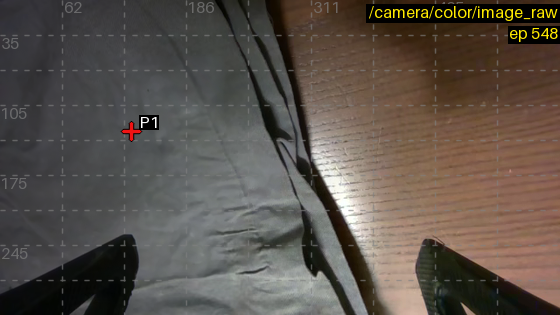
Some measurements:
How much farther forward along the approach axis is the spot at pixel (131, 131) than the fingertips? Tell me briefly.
Close to 91 mm.
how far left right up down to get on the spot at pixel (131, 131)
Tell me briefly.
90 mm left and 13 mm up in the gripper's frame.
